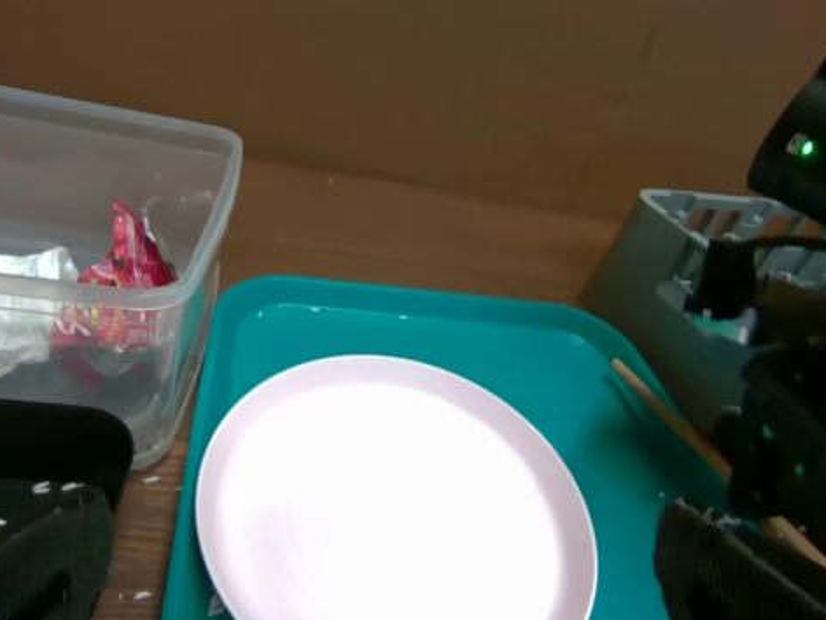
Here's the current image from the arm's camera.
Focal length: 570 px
TCP approach offset of the red wrapper located at (102, 335) (cm): 12.9
side shift to align with the red wrapper located at (102, 335) (cm): 11.3 to the left
gripper tip distance to the plate located at (391, 508) (cm): 19.2
